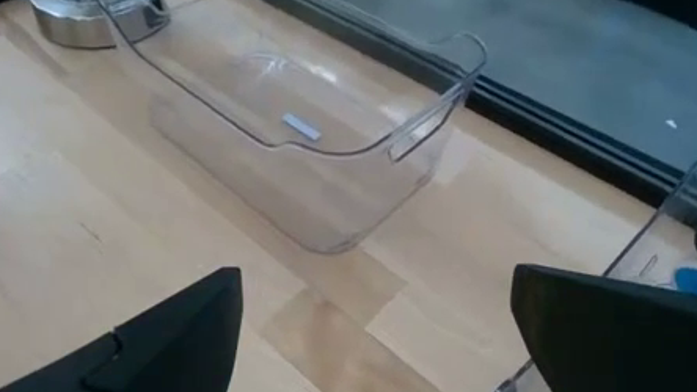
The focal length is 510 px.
Estimate the camera's range to the surface at (667, 24). 2535 mm.
Estimate depth: the surface at (74, 190). 377 mm.
Camera-to-surface at (492, 0) range? 2552 mm.
Depth to the surface at (165, 304), please. 85 mm.
Which sits closer to the camera, the surface at (686, 317) or the surface at (554, 41), in this frame? The surface at (686, 317).
Please tell me the depth of the surface at (369, 254) as seen from the camera. 362 mm.
Give the 3D distance separating the surface at (686, 317) and the surface at (369, 254). 296 mm.
